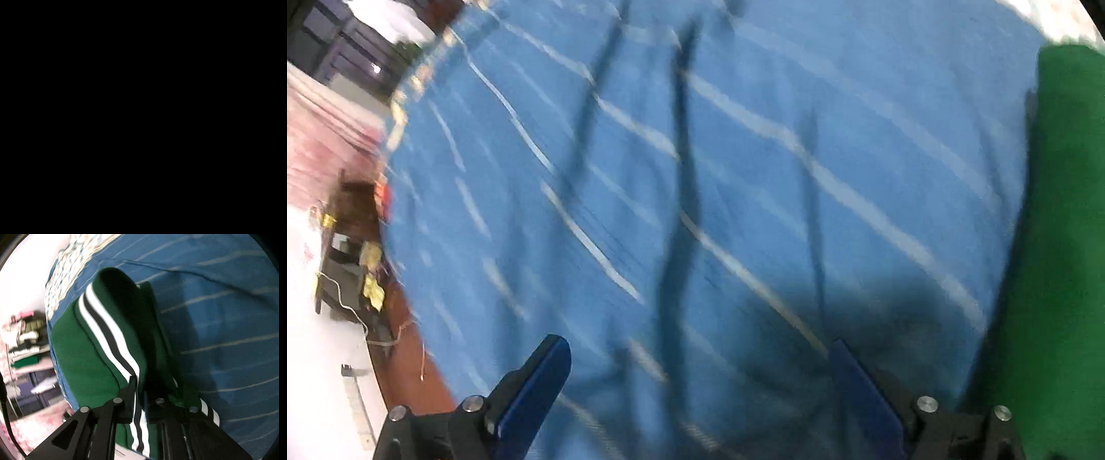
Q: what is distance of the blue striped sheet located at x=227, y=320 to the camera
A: 0.105 m.
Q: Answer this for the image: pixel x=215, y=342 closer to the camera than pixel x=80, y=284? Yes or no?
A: yes
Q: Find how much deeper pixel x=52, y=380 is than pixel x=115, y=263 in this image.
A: 1.374 m, approximately.
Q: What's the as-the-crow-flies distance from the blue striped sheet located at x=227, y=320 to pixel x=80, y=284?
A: The distance is about 0.454 m.
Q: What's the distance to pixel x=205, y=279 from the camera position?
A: 0.107 m, roughly.
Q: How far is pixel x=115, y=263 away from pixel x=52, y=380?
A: They're about 2.296 m apart.
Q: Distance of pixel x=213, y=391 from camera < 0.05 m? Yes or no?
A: no
